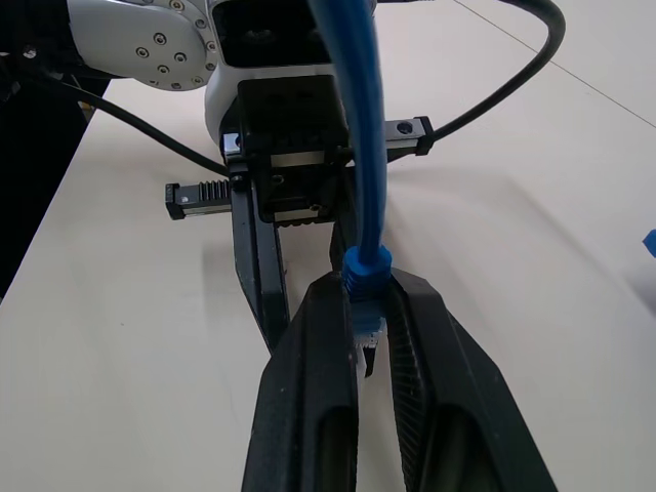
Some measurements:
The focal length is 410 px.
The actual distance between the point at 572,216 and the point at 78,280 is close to 25.3 centimeters.
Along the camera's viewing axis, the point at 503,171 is 24.0 centimeters out.
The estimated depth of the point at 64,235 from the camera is 21.2 centimeters.
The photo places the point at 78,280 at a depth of 19.1 centimeters.
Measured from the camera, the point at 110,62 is 20.3 centimeters away.
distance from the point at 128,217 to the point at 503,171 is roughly 21.7 centimeters
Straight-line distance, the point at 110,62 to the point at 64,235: 9.3 centimeters.
